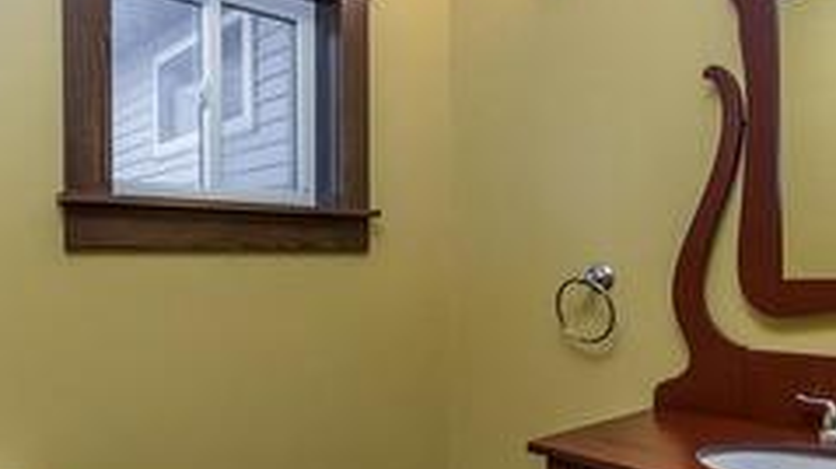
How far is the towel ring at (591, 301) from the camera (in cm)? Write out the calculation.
Edge pixels: (596, 262), (596, 347)
Actual size ≈ 20.6 cm
Apparent size = 347 − 262 = 85 px
Focal length ≈ 730 px
Distance from the camera = focal length × actual size / apparent size = 730 × 20.6 / 85 = 176.9 cm
